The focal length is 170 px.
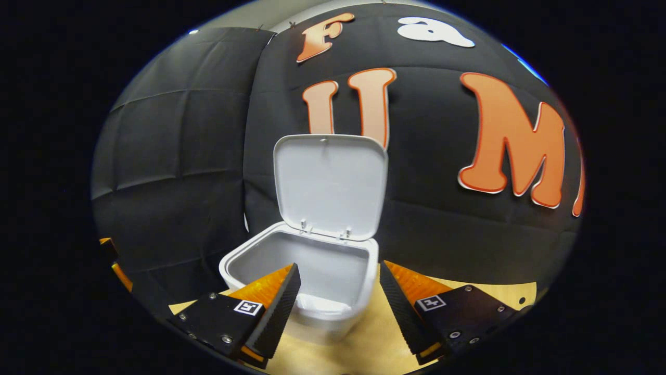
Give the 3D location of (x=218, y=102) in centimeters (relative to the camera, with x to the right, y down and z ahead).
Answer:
(-46.0, -41.4, 45.9)

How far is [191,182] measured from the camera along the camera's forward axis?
21.15 inches

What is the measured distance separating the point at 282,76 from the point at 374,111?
390 millimetres

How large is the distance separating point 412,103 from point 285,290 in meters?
0.452

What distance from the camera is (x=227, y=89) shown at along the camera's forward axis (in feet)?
1.459

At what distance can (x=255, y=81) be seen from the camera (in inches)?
19.89

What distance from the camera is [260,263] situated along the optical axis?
274mm

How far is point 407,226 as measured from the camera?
1.445 ft

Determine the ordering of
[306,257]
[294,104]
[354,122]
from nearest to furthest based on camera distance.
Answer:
[306,257]
[354,122]
[294,104]

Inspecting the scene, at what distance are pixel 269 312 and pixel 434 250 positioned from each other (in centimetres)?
50.0

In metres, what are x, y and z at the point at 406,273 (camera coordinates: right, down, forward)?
(0.059, 0.073, 0.110)

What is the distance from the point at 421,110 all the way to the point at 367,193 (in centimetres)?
27.3

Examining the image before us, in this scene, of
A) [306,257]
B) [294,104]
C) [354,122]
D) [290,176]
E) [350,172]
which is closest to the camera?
[350,172]

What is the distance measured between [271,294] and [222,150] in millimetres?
652

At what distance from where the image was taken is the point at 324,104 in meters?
0.444

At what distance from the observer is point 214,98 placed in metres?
0.457

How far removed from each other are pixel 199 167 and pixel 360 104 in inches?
26.24

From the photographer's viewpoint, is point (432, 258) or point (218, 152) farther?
point (218, 152)

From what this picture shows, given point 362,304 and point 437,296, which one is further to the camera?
point 362,304

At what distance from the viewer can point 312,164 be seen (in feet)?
0.938

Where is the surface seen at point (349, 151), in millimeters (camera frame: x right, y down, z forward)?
(27, -74, 257)

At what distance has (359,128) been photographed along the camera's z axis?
1.379 feet

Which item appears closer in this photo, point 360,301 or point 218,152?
point 360,301
